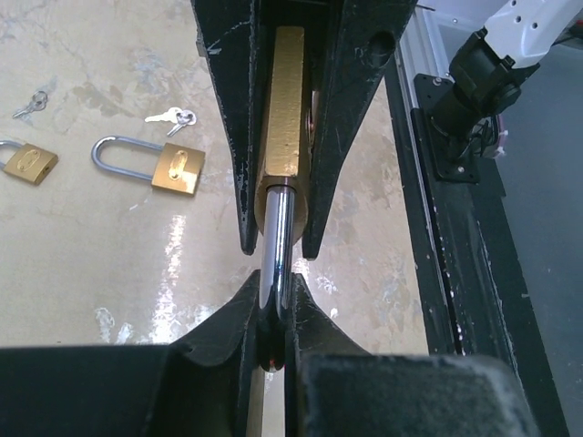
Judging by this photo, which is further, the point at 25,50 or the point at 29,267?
the point at 25,50

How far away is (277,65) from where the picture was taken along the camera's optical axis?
10.5cm

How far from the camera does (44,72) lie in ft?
1.338

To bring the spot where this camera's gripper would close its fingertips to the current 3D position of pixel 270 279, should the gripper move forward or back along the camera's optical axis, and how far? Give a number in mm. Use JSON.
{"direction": "back", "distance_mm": 52}

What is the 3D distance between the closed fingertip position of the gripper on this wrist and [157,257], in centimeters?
24.3

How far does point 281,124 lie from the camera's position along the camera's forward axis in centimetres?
10.0

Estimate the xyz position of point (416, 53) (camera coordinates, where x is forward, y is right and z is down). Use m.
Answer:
(0.609, 0.206, -0.291)

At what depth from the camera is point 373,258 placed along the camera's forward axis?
1.368ft

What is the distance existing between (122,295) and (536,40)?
0.493 meters

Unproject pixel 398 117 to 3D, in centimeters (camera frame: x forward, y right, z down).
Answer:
(53.6, 15.3, -15.7)

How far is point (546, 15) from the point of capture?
357 mm

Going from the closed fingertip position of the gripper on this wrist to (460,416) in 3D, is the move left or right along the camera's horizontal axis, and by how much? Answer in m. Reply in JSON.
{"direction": "right", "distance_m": 0.022}

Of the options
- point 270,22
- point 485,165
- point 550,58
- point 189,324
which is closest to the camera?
point 189,324

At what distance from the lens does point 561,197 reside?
0.537m

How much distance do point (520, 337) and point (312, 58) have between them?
0.438 meters

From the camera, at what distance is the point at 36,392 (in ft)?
0.101

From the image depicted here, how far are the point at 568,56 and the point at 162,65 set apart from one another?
0.804 m

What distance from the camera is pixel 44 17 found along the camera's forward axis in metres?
0.441

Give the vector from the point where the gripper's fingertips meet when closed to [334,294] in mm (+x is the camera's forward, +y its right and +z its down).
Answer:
(236, 49, 55)

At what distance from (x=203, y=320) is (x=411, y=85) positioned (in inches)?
22.62

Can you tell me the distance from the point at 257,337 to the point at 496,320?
1.377 feet

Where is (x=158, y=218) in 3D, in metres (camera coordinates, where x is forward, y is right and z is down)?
(0.370, -0.144, -0.004)

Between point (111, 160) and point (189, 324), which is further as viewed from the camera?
point (111, 160)

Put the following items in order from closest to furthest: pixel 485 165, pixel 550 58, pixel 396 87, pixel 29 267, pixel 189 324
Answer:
pixel 189 324, pixel 29 267, pixel 485 165, pixel 396 87, pixel 550 58

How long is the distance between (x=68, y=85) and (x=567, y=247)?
683 millimetres

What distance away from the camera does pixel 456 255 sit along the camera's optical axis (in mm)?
446
